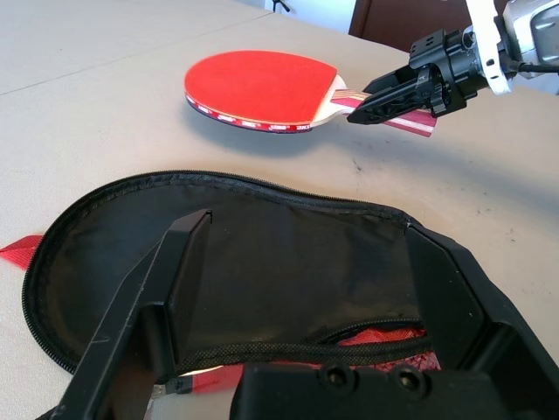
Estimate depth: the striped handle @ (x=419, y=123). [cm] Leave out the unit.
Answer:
31.4
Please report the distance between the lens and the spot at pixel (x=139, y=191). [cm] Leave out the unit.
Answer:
27.3
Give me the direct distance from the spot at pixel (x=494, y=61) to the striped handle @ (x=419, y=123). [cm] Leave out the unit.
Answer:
7.7
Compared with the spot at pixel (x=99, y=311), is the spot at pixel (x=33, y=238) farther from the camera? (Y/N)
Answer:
Y
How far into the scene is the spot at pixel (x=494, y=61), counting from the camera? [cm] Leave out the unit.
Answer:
24.8
